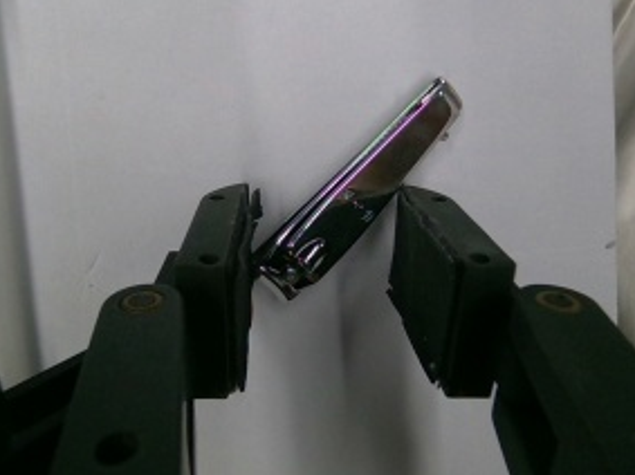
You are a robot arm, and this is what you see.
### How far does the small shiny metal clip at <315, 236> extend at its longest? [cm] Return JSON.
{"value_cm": 6}

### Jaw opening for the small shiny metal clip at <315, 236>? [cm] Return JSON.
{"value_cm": 1}

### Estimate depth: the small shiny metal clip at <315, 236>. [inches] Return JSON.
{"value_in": 4}

